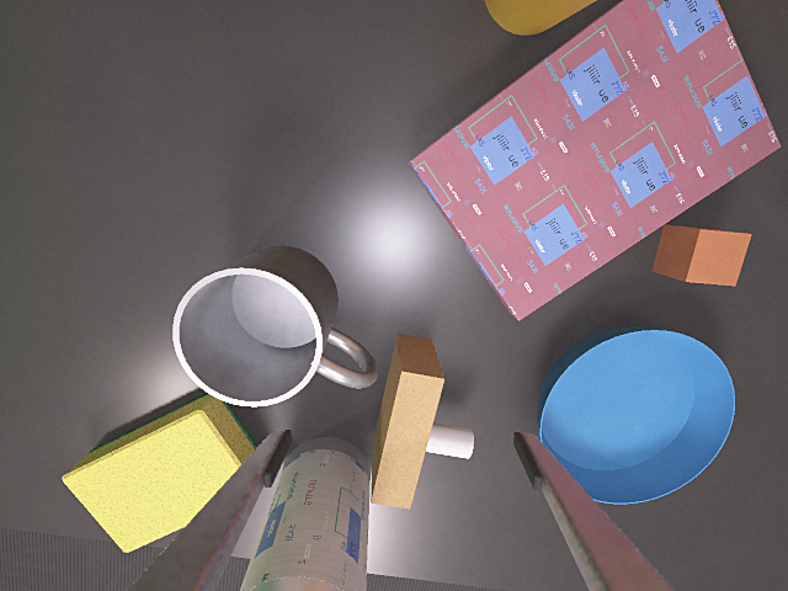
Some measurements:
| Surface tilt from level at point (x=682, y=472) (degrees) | 79 degrees |
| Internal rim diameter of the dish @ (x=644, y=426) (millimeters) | 132mm |
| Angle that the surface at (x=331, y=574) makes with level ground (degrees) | 90 degrees |
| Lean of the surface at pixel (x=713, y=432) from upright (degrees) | 13 degrees |
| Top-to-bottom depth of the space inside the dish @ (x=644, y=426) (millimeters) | 25mm |
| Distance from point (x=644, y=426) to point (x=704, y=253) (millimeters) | 141mm |
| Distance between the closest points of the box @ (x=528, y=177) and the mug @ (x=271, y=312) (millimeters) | 83mm |
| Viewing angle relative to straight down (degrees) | 15 degrees |
